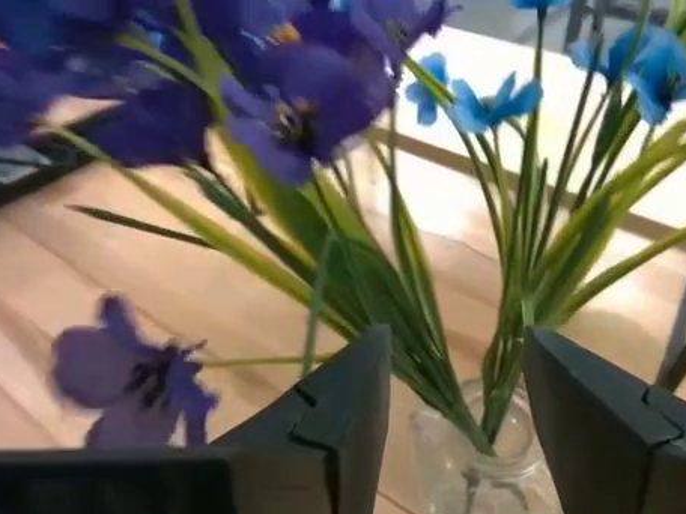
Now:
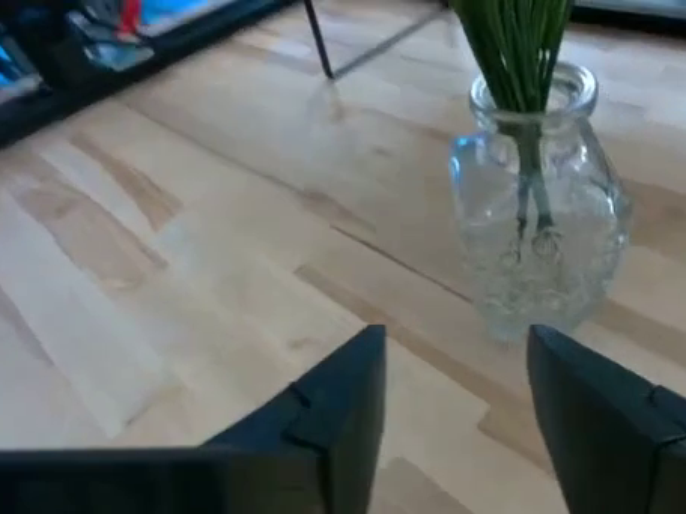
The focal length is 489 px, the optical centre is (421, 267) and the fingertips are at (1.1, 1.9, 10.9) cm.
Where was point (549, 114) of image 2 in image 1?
[504, 448]
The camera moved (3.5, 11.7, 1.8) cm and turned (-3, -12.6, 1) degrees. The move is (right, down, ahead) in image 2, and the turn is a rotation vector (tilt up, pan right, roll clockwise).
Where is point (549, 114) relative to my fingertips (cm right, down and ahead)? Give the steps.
In image 1: (504, 448)
Lens distortion: small
With the camera's turn undone = (504, 448) rotated by (3, 12.6, -1) degrees = (621, 428)
Shift in y = 428 - 114 = 314 px
Pixels from centre = 428 - 267 = 161 px
Depth = (focal length * move down - pixels from centre * move ahead) / shift = (489 * 11.7 - 161 * 1.8) / 314 = (5721.3 - 289.8) / 314 = 5431.5 / 314 = 17.3 cm
Right of the camera = (x - centre x) * depth / focal length = (549 - 421) * 17.3 / 489 = 4.5 cm
Down from the camera = (y - centre y) * depth / focal length = (114 - 267) * 17.3 / 489 = -5.4 cm
From the fingertips = (right, down, depth) - fingertips = (4.5, -5.4, 17.3) - (1.1, 1.9, 10.9) = (3.4, -7.3, 6.4) cm
If I closed now, would that point be between the fingertips? no
